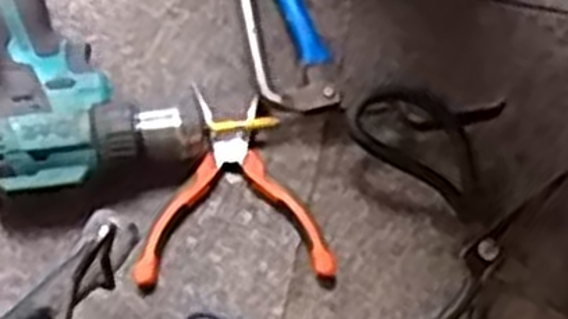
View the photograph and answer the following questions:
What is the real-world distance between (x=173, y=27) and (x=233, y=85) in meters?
0.059

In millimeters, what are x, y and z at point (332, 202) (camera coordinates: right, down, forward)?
(31, 28, 703)

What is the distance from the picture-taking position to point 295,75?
73.8cm

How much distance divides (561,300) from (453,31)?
192 mm

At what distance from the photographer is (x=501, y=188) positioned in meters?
0.691

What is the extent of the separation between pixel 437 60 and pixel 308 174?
0.116m

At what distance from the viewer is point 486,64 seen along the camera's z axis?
2.404ft

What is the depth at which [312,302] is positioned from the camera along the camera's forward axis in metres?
0.683

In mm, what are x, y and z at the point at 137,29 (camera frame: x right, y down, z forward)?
(-100, -88, 745)

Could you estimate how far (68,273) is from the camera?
22.81 inches

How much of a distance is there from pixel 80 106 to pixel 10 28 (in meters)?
0.070

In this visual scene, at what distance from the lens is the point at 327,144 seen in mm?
715

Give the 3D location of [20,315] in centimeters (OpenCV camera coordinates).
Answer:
(-13.5, 8.0, 55.0)

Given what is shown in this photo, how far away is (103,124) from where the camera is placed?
671 mm

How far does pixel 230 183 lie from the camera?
707 mm

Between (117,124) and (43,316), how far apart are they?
15.6 centimetres

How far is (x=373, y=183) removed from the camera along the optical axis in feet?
2.324
